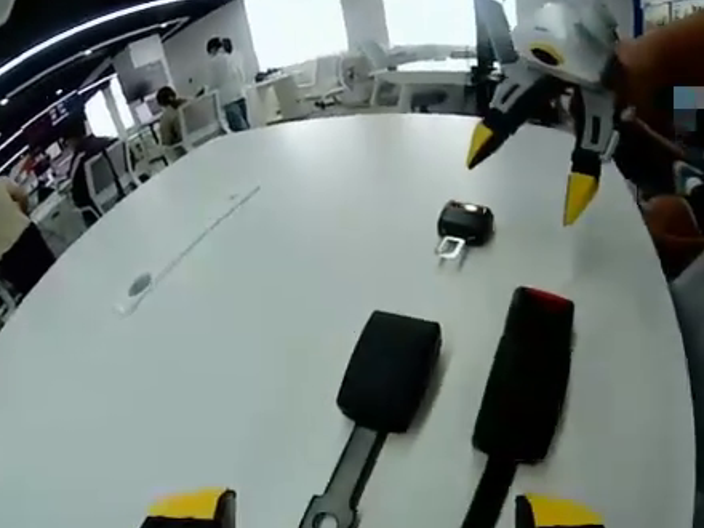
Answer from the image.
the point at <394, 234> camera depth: 355 mm.
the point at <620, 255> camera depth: 284 mm.
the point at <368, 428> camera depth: 191 mm.
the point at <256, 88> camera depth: 3548 mm.
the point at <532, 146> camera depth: 535 mm.
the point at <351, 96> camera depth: 3749 mm.
